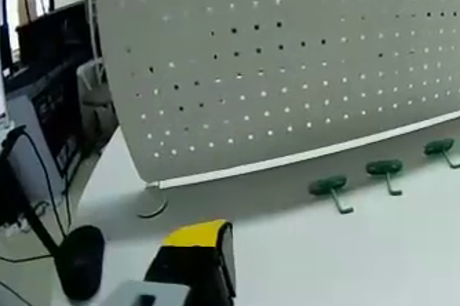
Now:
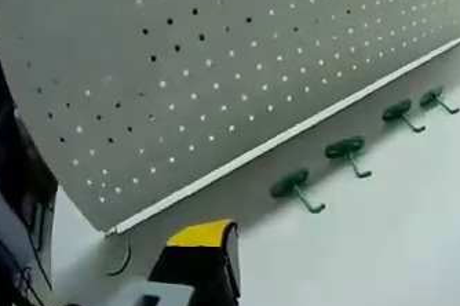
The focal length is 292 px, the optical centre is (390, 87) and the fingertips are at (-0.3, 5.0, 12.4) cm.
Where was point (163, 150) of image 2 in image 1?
[225, 131]
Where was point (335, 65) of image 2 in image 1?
[392, 97]
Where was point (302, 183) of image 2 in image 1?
[339, 188]
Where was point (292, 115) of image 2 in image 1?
[345, 131]
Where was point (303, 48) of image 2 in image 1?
[366, 76]
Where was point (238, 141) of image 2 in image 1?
[293, 142]
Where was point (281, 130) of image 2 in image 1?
[332, 142]
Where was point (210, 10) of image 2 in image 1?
[289, 26]
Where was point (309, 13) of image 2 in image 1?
[376, 46]
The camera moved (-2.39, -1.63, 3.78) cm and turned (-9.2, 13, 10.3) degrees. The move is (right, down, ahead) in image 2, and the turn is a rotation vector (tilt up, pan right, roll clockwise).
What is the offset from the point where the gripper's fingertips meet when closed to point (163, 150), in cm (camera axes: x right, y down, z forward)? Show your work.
Same point in image 1: (225, 131)
Lens distortion: too large to triangulate
Depth by eye ≈ 22.3 cm
Right of the camera ≈ -23.0 cm
Down from the camera ≈ 6.4 cm
From the fingertips = (right, down, depth) - fingertips = (-23.0, 6.4, 22.3) - (-0.3, 5.0, 12.4) = (-22.7, 1.4, 9.9) cm
If I closed now, would that point be between the fingertips? no
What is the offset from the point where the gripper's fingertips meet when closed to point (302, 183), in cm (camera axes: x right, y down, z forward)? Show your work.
Same point in image 1: (339, 188)
Lens distortion: significant, but it mostly cancels in the depth
Without the rotation = (339, 188) rotated by (9.2, -13, -10.3) degrees = (287, 156)
Disparity in y = 156 - 183 = -27 px
Pixels from centre = 156 - 87 = 69 px
Depth = (focal length · move down - pixels from centre · move ahead) / disparity = (292 · (-1.63) - 69 · 3.78) / (-27) = (-475.96 - 260.82) / (-27) = -736.78 / (-27) = 27.3 cm
Right of the camera ≈ -8.8 cm
Down from the camera ≈ 9.6 cm
From the fingertips = (right, down, depth) - fingertips = (-8.8, 9.6, 27.3) - (-0.3, 5.0, 12.4) = (-8.5, 4.6, 14.9) cm
If I closed now, would that point be between the fingertips? no
